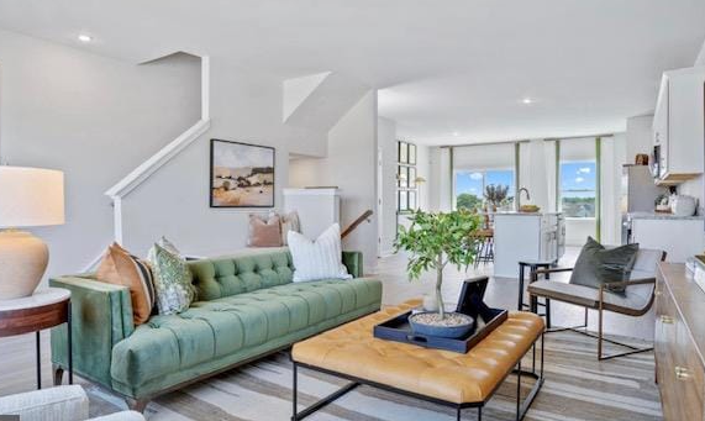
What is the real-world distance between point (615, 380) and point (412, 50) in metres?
3.53

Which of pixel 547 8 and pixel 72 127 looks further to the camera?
pixel 72 127

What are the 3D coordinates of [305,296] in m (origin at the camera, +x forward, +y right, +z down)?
(2.99, -0.31, 0.57)

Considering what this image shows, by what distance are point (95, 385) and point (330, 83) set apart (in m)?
4.46

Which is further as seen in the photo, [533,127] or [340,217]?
[533,127]

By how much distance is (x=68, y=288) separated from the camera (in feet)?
7.62

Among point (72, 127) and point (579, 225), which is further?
point (579, 225)

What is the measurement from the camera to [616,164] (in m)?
10.4

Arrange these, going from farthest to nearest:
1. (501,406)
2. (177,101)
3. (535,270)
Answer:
1. (177,101)
2. (535,270)
3. (501,406)

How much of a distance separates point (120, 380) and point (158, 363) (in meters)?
0.18

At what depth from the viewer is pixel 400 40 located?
14.7 feet

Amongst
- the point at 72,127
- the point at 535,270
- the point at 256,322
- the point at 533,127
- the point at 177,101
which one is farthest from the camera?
the point at 533,127

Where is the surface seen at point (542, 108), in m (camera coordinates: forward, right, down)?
(7.72, 3.19, -1.73)

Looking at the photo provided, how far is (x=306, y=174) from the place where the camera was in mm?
7074

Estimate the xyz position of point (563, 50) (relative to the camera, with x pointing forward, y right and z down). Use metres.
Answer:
(4.79, 2.20, -1.68)

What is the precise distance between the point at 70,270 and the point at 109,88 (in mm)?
2035

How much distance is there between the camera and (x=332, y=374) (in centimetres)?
175

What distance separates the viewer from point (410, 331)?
6.55 ft

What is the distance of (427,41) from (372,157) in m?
2.20

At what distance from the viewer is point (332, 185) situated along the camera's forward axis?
677 centimetres

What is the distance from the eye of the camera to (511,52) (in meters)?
4.86

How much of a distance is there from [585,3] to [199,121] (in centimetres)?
410

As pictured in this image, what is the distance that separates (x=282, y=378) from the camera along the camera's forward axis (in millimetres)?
2495
